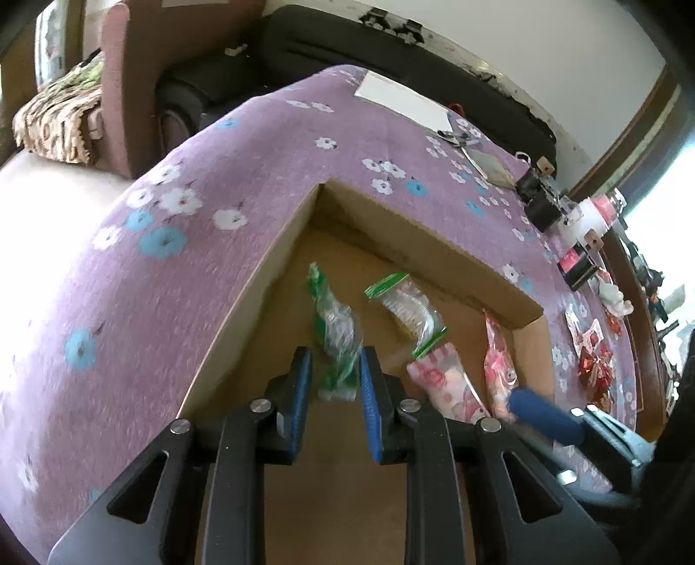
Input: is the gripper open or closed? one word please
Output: open
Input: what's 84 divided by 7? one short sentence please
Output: 84 divided by 7 is 12.
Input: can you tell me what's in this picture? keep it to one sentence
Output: a gripper reaches over a cardboard box holding a few small wrapped packets, on a table with a flowery cloth, with a dark sofa and an armchair in the background.
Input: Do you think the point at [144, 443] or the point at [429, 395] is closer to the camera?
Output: The point at [144, 443], by the look of it.
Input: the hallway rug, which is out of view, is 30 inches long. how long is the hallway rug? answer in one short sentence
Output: the hallway rug is 30 inches long.
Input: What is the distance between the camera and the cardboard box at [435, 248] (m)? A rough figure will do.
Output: 0.16 metres from the camera.
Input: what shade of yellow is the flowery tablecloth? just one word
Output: purple
